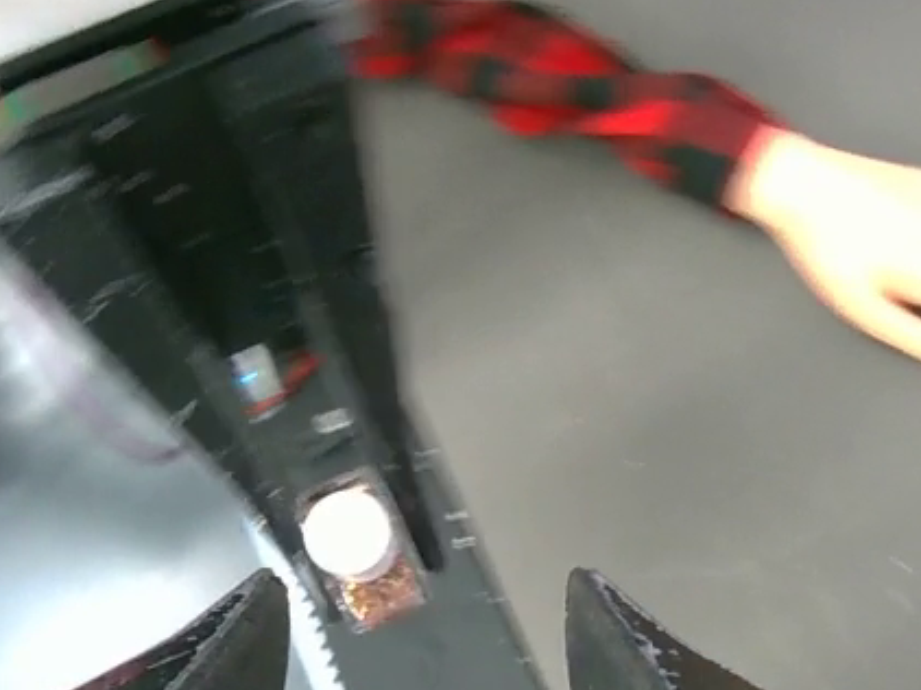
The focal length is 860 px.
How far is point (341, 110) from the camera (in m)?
0.147
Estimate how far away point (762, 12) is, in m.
0.497
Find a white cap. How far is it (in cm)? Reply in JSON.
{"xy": [350, 538], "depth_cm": 15.5}
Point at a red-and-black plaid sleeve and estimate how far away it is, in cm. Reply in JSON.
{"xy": [548, 79], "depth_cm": 49.8}
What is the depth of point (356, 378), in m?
0.181
